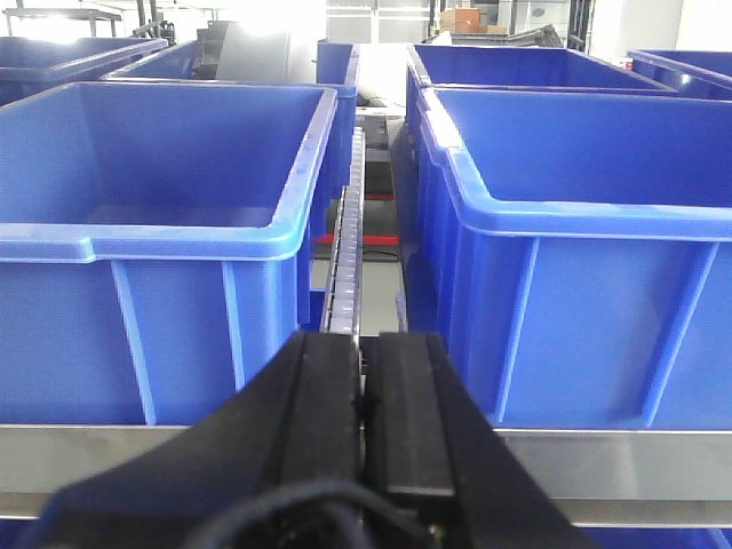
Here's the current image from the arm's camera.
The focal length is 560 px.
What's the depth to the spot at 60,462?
about 15.8 in

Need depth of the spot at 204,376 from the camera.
about 14.9 in

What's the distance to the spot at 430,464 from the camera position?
about 3.0 in

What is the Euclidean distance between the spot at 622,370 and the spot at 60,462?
about 15.5 in

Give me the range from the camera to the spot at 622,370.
about 15.1 in

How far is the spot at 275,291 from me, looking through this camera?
about 13.8 in

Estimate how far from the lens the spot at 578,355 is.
about 14.8 in

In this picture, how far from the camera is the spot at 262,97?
about 28.0 in

